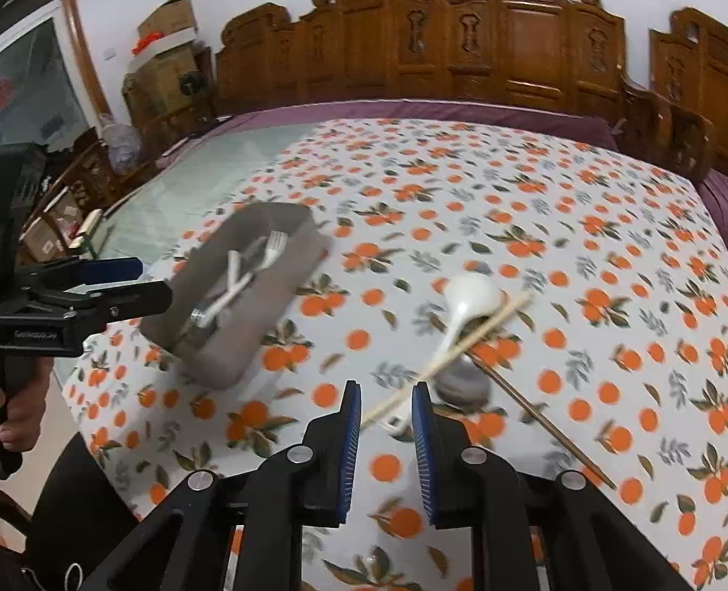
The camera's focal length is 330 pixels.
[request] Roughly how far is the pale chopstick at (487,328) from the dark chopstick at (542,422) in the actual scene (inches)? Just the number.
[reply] 3.7
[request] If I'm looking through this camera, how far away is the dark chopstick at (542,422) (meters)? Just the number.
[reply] 0.198
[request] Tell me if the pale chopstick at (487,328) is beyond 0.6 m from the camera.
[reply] nope
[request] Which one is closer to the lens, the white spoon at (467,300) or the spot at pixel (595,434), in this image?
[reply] spot at pixel (595,434)
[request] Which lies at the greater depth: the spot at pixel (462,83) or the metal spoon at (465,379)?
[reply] spot at pixel (462,83)
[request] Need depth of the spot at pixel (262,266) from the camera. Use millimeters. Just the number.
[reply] 373
